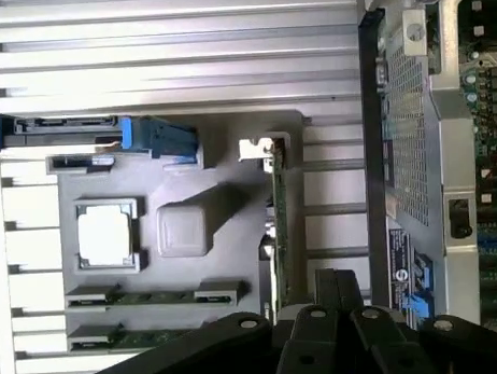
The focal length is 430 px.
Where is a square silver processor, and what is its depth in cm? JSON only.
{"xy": [105, 227], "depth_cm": 35.9}
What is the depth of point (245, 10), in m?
0.38
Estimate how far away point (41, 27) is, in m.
0.38
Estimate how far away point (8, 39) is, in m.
0.38
